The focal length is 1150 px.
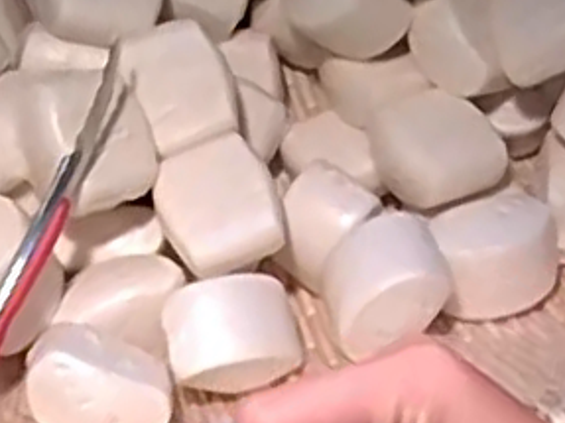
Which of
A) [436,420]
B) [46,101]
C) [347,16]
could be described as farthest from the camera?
[347,16]

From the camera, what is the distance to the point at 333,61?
0.817 metres

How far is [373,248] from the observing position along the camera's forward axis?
2.364 ft

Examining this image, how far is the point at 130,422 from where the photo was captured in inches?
26.14

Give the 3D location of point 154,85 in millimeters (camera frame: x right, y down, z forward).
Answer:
(-81, -80, 741)

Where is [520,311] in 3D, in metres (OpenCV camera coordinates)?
(0.155, 0.066, 0.747)

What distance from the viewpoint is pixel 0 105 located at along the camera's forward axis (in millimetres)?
721

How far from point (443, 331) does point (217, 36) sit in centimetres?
26.9

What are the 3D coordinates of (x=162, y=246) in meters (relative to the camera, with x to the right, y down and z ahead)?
(-0.076, 0.022, 0.746)

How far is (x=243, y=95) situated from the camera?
0.783 metres

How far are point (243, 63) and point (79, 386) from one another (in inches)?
11.34

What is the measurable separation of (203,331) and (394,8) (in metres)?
0.255

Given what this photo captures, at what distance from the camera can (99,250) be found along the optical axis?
756 mm

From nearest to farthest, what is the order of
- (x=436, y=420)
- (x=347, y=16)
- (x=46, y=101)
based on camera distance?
(x=436, y=420), (x=46, y=101), (x=347, y=16)

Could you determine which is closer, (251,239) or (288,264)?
(251,239)

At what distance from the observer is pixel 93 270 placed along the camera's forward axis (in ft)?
2.456

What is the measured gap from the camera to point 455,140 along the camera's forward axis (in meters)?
0.748

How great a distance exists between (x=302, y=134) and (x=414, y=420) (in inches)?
21.91

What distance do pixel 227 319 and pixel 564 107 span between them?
0.836 ft

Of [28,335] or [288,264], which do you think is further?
[288,264]

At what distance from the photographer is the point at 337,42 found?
2.596ft

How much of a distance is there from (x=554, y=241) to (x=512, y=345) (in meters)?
0.088
